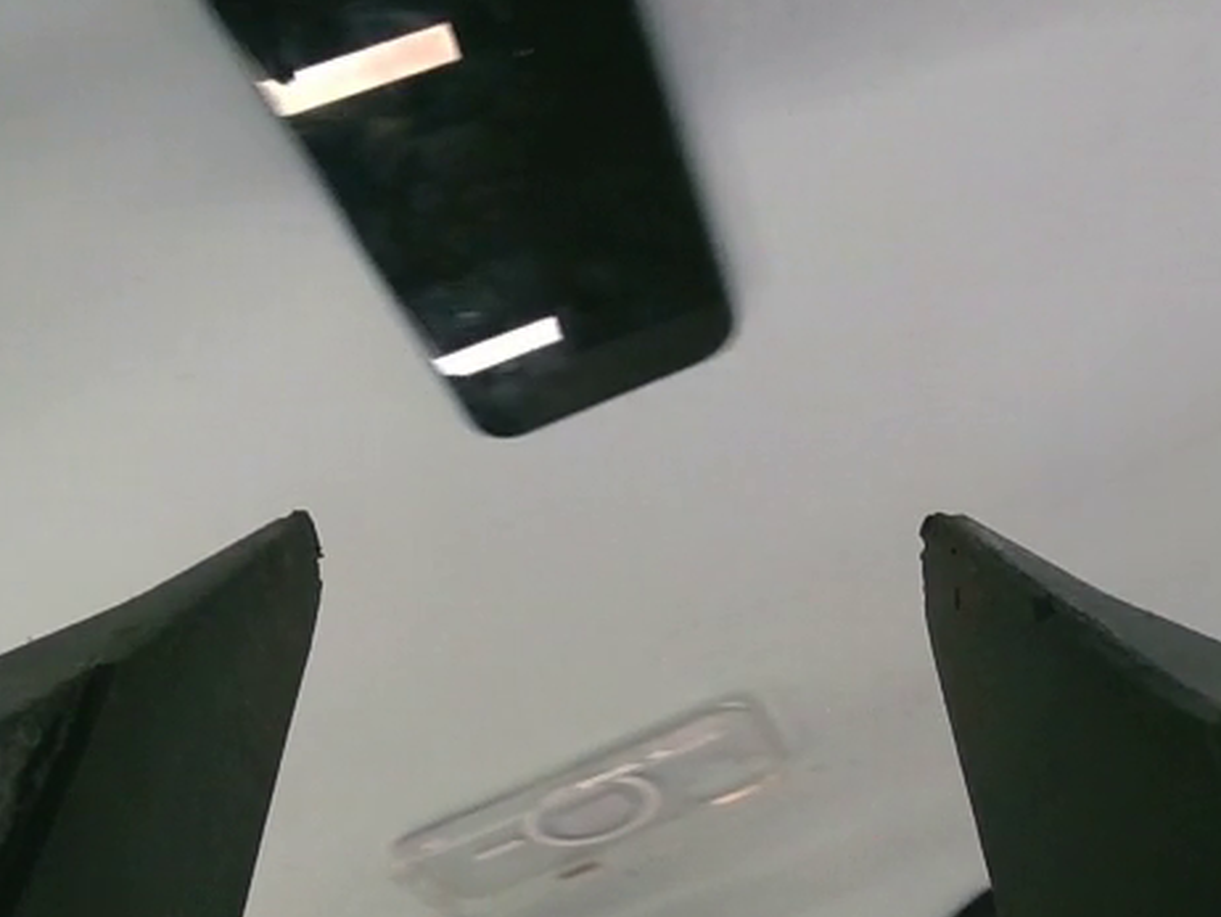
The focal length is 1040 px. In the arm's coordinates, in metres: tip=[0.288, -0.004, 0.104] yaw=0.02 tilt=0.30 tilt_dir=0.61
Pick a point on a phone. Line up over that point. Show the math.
Phone: pixel (447, 122)
Where the gripper would land: (508, 230)
Offset right in the image: about -0.009 m
Offset up in the image: about 0.025 m
Image right, in the arm's axes = (cos(yaw), sin(yaw)) = (cos(0.02), sin(0.02)) = (1.000, 0.020)
Image up, in the arm's axes = (-sin(yaw), cos(yaw)) = (-0.020, 1.000)
Move = offset right * image right + offset up * image up = -0.009 * (1.000, 0.020) + 0.025 * (-0.020, 1.000) = (-0.009, 0.025) m
Target = tip + move = (0.288, -0.004) + (-0.009, 0.025) = (0.279, 0.021) m
Length of the move = sqrt((-0.009)^2 + 0.025^2) = 0.027 m
Lined up before moving (within 0.02 m)? 0.027 >= 0.02, so no
